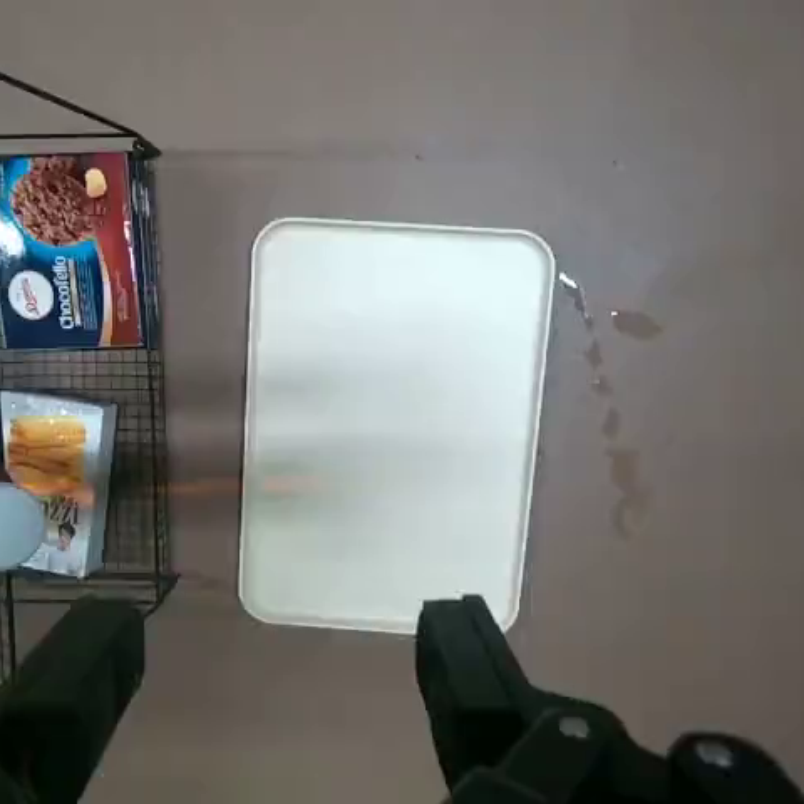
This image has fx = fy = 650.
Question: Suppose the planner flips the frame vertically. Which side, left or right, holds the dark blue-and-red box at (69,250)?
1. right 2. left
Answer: 2

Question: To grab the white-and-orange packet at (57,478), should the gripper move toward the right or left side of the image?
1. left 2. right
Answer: 1

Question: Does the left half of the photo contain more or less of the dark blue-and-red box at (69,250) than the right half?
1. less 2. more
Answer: 2

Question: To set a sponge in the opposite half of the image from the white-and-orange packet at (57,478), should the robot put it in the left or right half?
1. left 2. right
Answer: 2

